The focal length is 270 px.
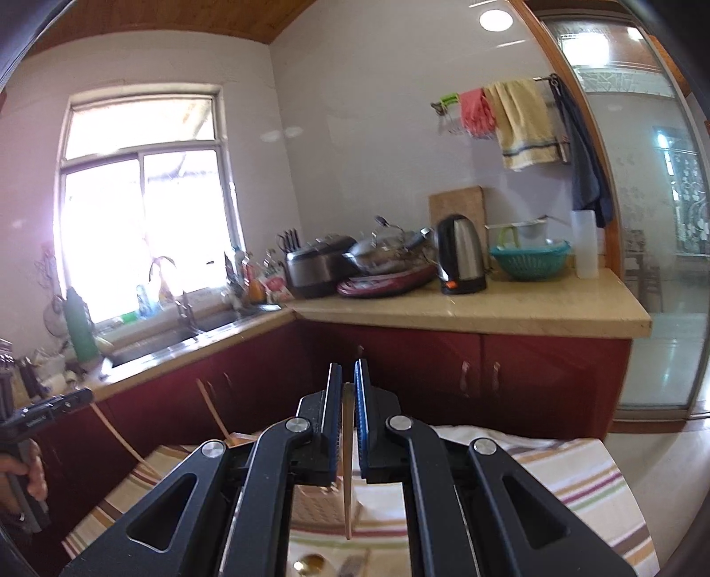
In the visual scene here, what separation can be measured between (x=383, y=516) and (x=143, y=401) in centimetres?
75.6

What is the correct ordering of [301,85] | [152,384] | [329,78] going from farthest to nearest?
[301,85], [329,78], [152,384]

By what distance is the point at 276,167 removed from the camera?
164.7 cm

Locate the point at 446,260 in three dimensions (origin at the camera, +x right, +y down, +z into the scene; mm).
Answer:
(285, -125, 736)

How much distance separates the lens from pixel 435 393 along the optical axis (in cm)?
70.3

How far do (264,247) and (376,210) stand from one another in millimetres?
633

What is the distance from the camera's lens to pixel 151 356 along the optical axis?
2.436 ft

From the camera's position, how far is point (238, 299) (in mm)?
1351

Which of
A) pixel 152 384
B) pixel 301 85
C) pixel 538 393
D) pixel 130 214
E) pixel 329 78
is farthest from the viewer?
pixel 301 85

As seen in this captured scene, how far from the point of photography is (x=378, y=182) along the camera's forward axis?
50.94 inches

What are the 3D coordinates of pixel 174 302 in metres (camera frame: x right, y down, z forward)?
(-0.923, -0.009, 1.247)

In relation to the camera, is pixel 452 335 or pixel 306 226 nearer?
pixel 452 335

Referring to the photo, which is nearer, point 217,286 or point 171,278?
point 171,278

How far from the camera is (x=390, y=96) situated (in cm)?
106.1

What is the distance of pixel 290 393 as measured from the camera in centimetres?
104.4

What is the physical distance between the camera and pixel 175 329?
3.724ft

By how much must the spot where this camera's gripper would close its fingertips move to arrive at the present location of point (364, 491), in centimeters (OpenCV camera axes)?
(2.9, 28.0, 25.2)

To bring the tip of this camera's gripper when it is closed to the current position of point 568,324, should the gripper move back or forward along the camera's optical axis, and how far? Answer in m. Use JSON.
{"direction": "forward", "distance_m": 0.279}

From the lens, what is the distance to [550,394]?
481mm

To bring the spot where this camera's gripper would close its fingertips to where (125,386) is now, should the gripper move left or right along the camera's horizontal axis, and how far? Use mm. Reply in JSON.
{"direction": "left", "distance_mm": 661}

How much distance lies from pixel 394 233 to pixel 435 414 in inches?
23.74

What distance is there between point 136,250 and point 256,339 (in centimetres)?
93.7

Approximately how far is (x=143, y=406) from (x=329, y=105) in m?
1.758

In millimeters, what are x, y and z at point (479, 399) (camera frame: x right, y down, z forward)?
(342, 245, 608)

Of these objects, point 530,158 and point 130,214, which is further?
point 130,214

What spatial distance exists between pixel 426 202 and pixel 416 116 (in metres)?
0.436

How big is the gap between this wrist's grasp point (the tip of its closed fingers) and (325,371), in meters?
0.946
